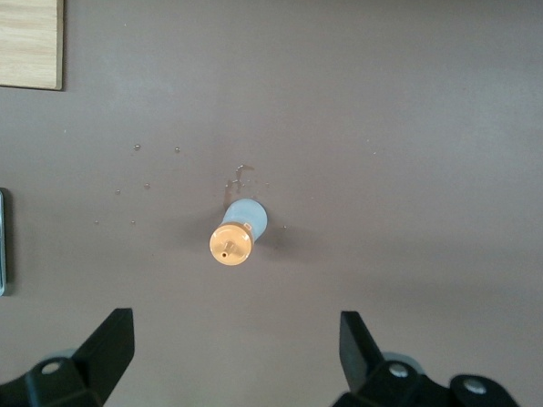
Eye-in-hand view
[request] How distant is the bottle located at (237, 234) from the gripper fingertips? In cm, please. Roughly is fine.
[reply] I estimate 28 centimeters.
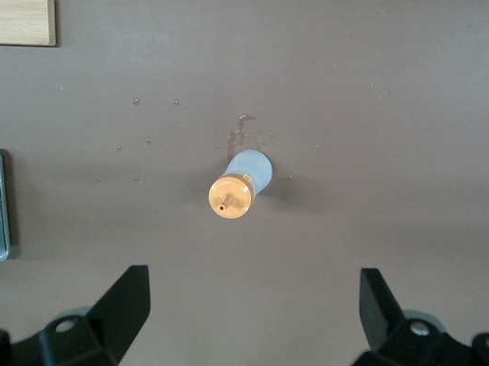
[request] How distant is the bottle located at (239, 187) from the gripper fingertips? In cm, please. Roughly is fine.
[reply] I estimate 27 centimeters.
